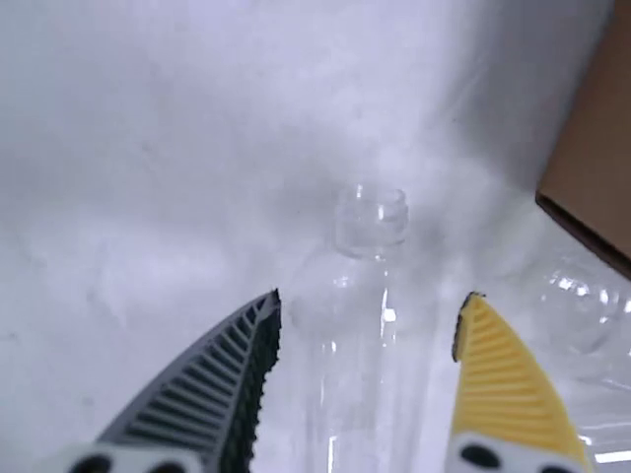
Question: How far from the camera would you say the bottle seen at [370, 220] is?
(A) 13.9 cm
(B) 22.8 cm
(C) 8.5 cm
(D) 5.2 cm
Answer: A

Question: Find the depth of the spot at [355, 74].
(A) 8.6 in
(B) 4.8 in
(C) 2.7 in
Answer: B

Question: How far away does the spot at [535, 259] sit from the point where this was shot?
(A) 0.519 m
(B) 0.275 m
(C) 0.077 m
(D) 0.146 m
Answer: D

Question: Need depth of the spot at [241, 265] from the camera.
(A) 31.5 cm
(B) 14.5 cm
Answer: B

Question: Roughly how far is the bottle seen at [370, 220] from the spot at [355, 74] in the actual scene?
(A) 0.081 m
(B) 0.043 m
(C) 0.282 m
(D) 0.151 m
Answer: B

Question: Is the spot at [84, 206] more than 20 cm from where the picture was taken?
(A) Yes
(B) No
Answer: B

